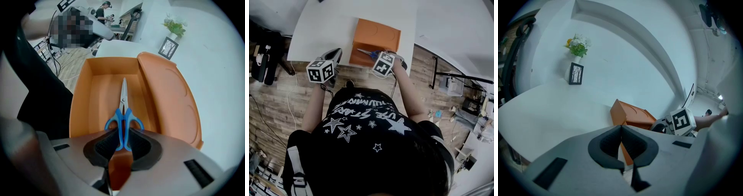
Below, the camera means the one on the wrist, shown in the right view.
depth at the spot at (579, 102) (millimetres): 284
the spot at (643, 78) or the spot at (614, 117) in front: spot at (614, 117)
the spot at (658, 112) z-depth (millimetres): 1321
dist the spot at (614, 117) to the spot at (643, 78) (millimetres): 713
camera-to-spot at (653, 76) distance (millimetres): 847
